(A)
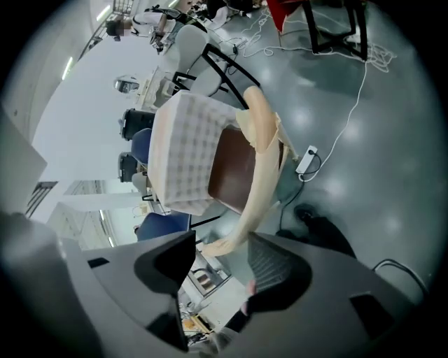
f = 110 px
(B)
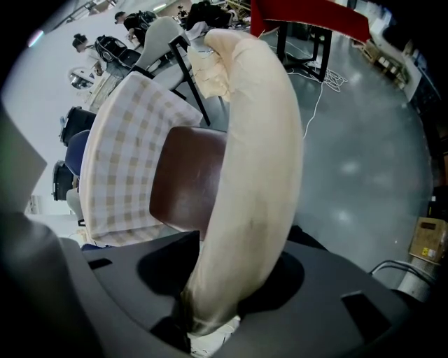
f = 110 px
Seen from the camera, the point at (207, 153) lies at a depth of 36.6 centimeters.
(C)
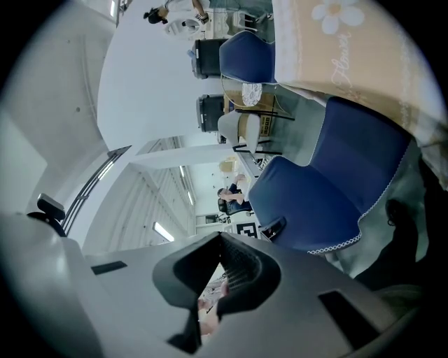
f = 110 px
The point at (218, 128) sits 135.8 centimeters from the camera.
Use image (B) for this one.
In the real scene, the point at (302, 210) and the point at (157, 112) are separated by 94.7 centimeters, point to point.
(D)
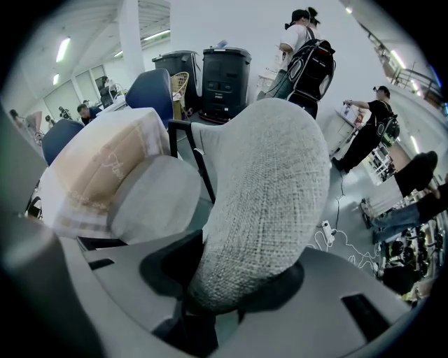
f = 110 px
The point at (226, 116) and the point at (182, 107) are 66.4 centimeters apart.
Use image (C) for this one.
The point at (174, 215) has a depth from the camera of 351.4 centimeters.
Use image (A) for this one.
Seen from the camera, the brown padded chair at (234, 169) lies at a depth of 52.2 centimeters.
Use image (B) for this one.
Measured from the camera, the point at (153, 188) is 41.7 centimeters away.
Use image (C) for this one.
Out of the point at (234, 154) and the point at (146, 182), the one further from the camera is the point at (146, 182).
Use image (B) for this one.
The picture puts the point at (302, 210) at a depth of 57.0 centimeters.
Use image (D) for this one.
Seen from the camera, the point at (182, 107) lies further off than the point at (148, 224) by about 101.6 centimeters.
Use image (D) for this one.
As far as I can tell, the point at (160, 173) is 44.9 centimeters from the camera.
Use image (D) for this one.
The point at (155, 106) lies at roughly 61.7 centimeters from the camera.
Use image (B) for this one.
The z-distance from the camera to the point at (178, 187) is 37.7 centimeters.
